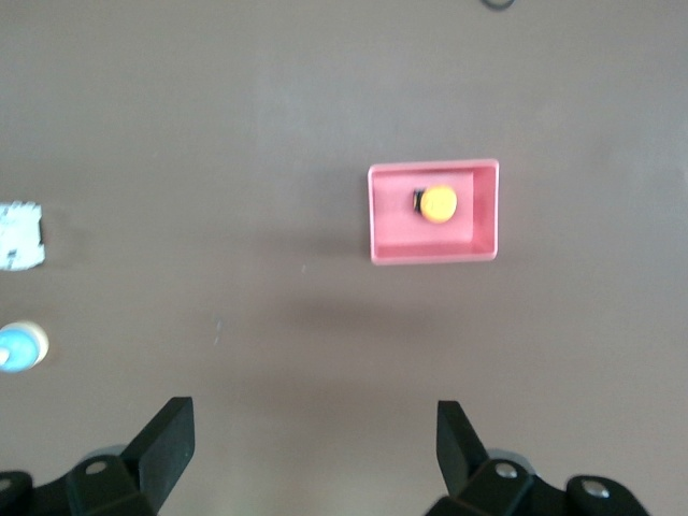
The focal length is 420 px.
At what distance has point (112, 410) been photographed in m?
0.596

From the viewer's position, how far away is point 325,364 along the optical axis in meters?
0.578

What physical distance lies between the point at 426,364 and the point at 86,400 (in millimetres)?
488

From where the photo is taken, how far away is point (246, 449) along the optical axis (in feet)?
1.986

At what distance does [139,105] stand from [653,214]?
26.27 inches

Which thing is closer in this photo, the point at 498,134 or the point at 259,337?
the point at 498,134

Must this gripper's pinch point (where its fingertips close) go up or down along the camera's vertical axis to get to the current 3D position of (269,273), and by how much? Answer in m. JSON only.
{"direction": "up", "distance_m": 0.041}

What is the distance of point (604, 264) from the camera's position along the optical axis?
545mm

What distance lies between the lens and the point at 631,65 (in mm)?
497

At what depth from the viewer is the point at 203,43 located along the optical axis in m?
0.499

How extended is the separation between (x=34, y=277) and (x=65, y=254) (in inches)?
2.22

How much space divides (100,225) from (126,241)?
39 millimetres

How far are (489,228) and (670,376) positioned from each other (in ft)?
1.168

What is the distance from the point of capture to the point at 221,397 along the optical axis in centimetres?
58.9

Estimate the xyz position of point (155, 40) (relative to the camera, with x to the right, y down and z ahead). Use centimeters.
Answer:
(-23.2, -26.6, 49.9)

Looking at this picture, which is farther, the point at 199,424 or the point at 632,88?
the point at 199,424

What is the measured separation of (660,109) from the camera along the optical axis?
0.507 metres

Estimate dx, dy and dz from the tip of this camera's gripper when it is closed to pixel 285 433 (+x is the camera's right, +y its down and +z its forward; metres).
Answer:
(-0.078, 0.192, 0.436)

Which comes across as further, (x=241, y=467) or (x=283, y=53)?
(x=241, y=467)

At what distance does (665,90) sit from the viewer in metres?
0.502

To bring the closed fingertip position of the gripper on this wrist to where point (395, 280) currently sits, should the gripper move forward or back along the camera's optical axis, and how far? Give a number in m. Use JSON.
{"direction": "forward", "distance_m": 0.390}

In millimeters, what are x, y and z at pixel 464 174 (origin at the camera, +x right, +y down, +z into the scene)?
(149, -107, 522)

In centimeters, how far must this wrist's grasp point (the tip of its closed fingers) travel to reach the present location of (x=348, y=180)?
39.9

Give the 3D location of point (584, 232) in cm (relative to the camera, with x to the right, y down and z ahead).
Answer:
(30.9, -3.5, 53.8)

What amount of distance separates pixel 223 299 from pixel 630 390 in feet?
1.905
